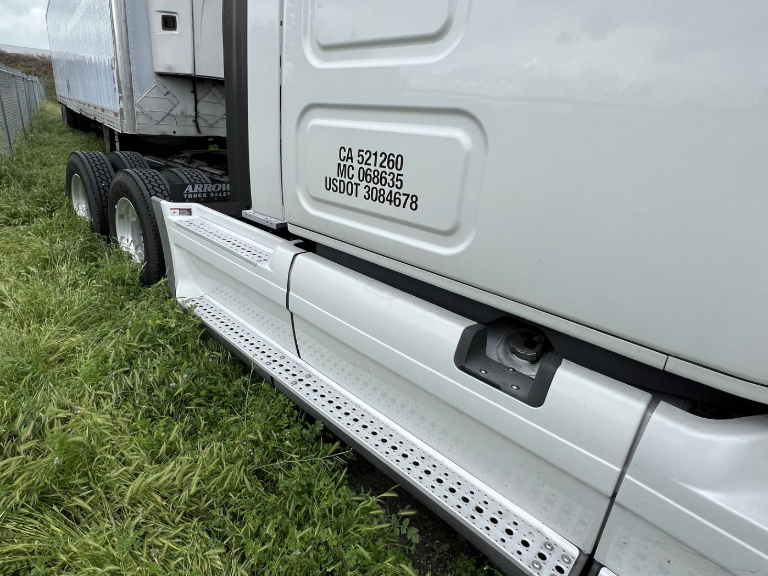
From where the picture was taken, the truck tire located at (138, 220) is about 495 cm away.
